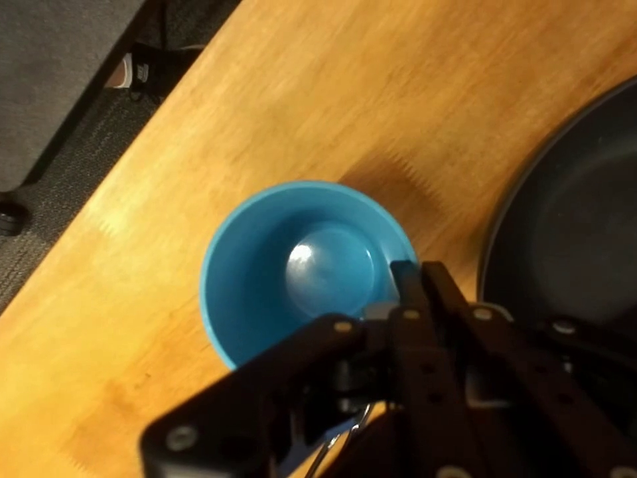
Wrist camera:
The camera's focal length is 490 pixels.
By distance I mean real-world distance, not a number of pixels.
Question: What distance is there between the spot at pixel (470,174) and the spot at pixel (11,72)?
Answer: approx 0.236m

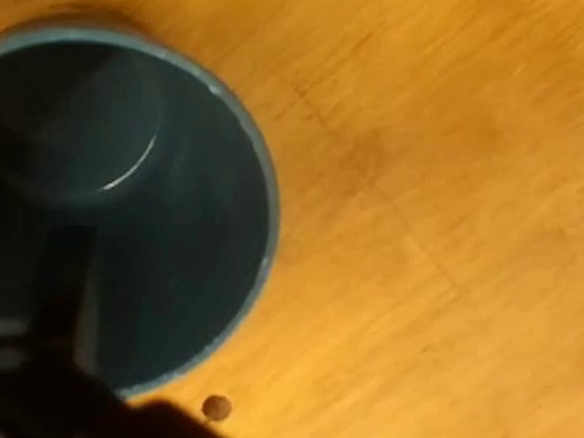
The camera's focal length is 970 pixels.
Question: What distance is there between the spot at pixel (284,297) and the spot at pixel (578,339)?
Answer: approx 0.097m

